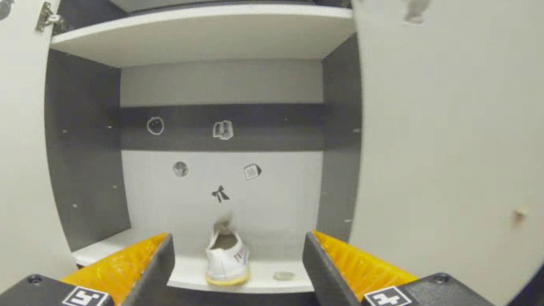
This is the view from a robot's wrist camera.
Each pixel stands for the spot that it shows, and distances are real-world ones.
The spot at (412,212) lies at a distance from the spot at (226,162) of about 46.0 cm.
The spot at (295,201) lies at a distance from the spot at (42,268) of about 56.5 cm.
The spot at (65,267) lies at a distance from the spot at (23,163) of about 23.2 cm.
